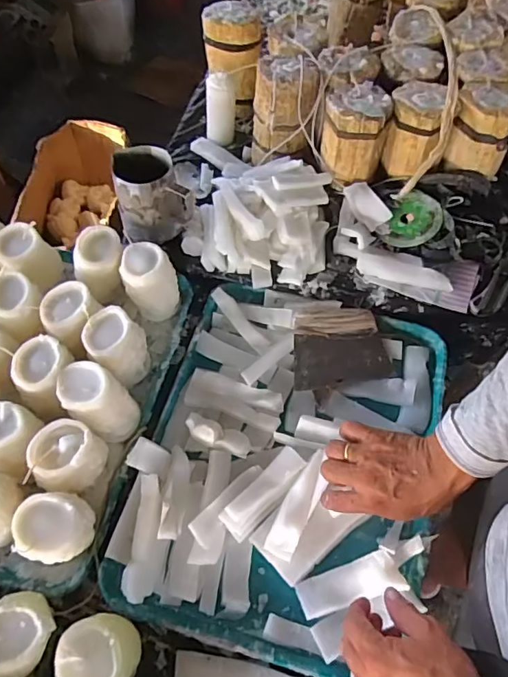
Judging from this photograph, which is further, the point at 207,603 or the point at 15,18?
the point at 15,18

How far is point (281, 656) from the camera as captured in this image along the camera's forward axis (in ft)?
1.660

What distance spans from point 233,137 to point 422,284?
16.18 inches

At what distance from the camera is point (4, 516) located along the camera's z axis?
1.688ft

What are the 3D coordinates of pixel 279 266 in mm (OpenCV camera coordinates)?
(36, -102, 698)

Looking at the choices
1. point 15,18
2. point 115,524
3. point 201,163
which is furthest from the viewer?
point 15,18

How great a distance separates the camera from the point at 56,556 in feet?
1.635

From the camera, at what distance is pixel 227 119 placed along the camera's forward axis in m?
0.804

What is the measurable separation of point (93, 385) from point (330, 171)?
456 millimetres

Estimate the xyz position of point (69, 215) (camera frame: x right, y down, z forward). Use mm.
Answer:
(-449, -300, 1210)

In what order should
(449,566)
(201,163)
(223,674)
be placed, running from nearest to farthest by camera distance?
1. (223,674)
2. (201,163)
3. (449,566)

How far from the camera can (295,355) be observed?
65.8cm

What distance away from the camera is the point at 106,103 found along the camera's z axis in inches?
78.82

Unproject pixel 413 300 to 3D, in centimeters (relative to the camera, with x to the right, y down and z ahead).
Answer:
(22.0, -5.3, 67.4)

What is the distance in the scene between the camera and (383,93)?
2.210 ft

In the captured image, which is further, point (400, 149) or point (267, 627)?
point (400, 149)

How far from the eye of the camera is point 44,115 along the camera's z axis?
180.5 centimetres

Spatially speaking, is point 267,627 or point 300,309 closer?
point 267,627

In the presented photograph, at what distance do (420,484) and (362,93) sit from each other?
20.51 inches

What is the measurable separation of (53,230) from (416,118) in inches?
34.56

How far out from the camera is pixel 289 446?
0.603m

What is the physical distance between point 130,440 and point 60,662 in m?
0.237

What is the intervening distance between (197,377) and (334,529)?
0.253 m
